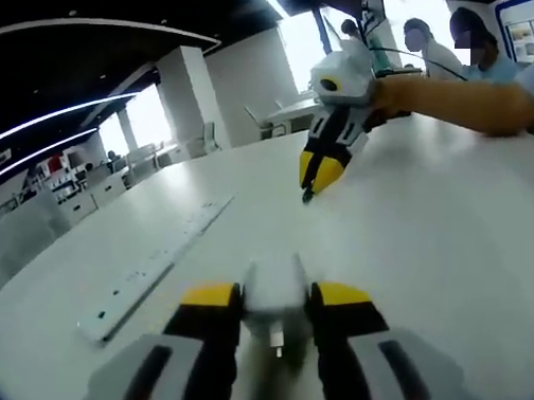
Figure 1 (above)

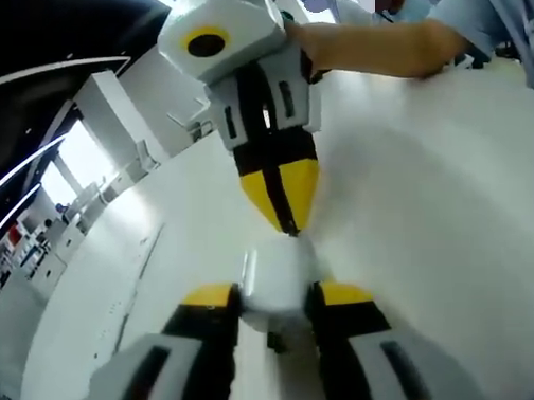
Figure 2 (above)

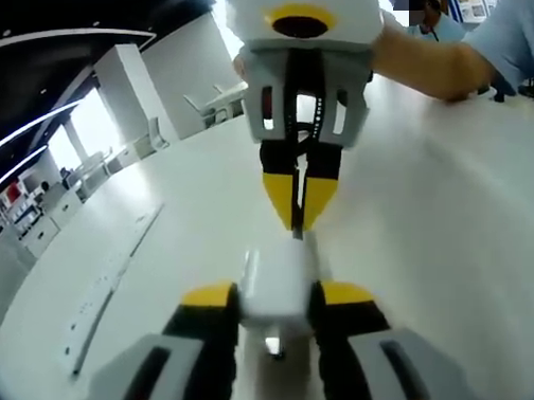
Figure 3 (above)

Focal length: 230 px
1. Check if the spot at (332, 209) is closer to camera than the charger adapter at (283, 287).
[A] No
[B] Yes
[A]
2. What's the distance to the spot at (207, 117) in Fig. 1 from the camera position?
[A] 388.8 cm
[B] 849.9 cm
[A]
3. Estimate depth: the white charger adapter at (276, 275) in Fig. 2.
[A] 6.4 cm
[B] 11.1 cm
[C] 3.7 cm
[B]
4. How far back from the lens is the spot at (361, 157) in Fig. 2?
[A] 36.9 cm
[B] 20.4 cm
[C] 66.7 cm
[B]
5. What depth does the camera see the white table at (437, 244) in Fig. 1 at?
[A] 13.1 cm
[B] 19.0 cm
[A]
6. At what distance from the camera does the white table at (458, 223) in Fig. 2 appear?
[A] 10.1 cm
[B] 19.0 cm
[A]
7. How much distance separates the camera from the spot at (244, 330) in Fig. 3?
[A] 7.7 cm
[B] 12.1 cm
[B]
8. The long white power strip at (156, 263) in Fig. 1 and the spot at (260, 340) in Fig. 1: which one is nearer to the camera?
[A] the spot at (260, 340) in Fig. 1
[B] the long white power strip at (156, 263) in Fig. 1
[A]
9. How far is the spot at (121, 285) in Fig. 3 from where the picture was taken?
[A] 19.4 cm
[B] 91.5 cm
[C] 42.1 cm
[A]
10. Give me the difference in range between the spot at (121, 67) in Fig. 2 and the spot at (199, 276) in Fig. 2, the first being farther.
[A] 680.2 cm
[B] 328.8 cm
[B]
